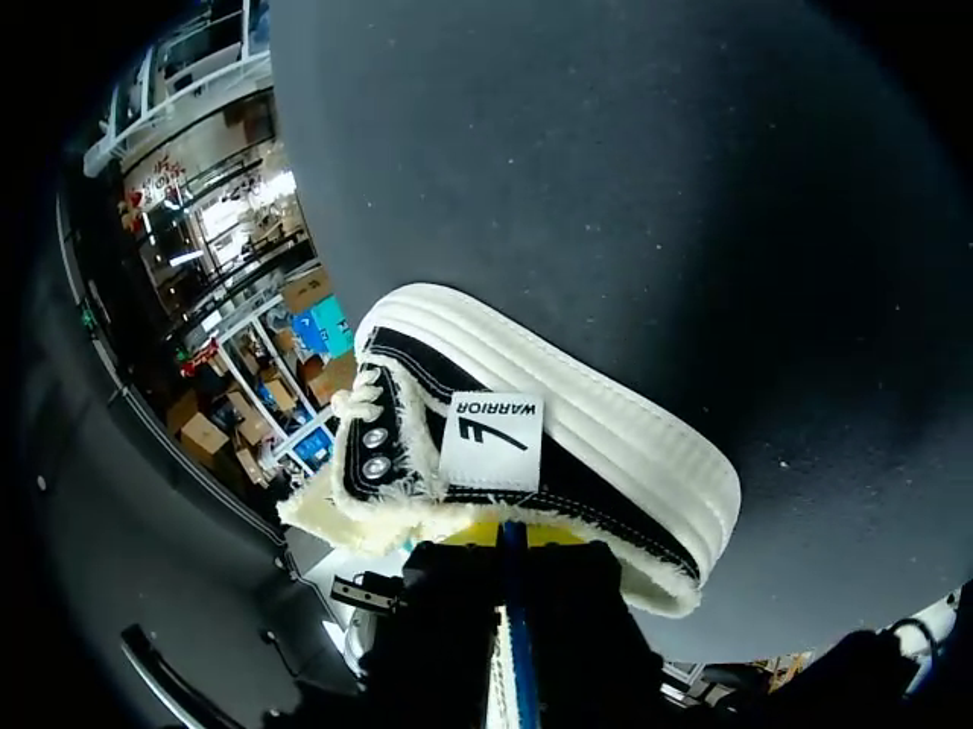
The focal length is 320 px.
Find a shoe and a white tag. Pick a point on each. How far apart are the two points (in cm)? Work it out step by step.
Shoe: pixel (633, 482), depth ≈ 9.6 cm
White tag: pixel (494, 429), depth ≈ 11.0 cm
Difference in the image plane ≈ 4.8 cm
Depth difference = 11.0 - 9.6 = 1.4 cm
Distance = √(difference in the image plane² + depth difference²) = √(4.8² + 1.4²) = 5.0 cm
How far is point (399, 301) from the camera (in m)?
0.164
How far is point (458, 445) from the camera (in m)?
0.108
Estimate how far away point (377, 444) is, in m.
0.110
